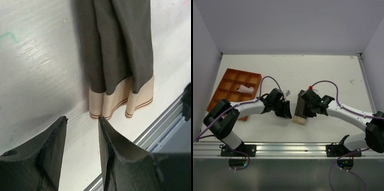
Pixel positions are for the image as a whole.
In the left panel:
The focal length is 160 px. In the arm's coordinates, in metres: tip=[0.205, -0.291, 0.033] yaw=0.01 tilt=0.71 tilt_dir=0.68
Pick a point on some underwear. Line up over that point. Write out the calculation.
Underwear: pixel (119, 39)
Where the gripper would land: (70, 107)
Error right in the picture ≈ 0.039 m
Error up in the picture ≈ 0.066 m
Picture right, in the arm's axes = (cos(yaw), sin(yaw)) = (cos(0.01), sin(0.01)) = (1.000, 0.010)
Picture up, in the arm's axes = (-sin(yaw), cos(yaw)) = (-0.010, 1.000)
Move = error right × picture right + error up × picture up = 0.039 × (1.000, 0.010) + 0.066 × (-0.010, 1.000) = (0.038, 0.066) m
Target = tip + move = (0.205, -0.291) + (0.038, 0.066) = (0.243, -0.225) m
Length of the move = √(0.038² + 0.066²) = 0.076 m
Lined up before the move (within 0.02 m)? 0.076 ≥ 0.02, so no
